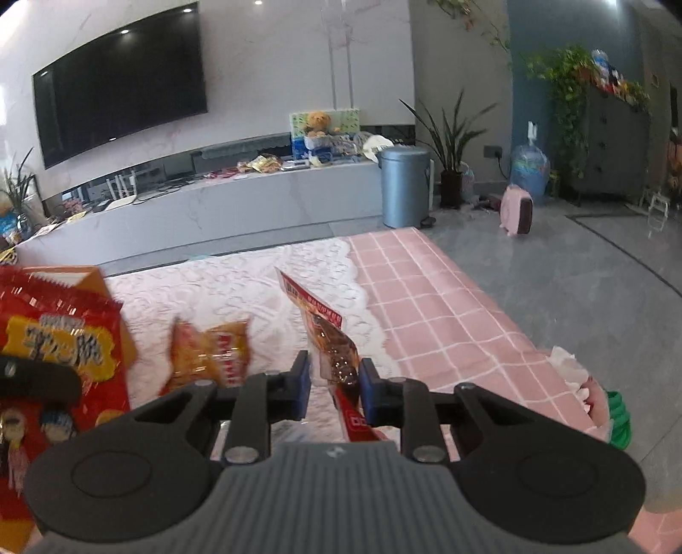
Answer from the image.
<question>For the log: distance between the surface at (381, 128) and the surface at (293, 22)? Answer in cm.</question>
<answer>~85.2 cm</answer>
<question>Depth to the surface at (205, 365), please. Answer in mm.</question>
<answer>~245 mm</answer>
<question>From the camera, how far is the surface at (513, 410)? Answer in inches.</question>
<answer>~2.8 in</answer>
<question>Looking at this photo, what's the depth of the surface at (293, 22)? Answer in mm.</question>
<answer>~1304 mm</answer>
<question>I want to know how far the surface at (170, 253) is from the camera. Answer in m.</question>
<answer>~1.575 m</answer>
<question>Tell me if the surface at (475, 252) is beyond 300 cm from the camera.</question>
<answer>no</answer>
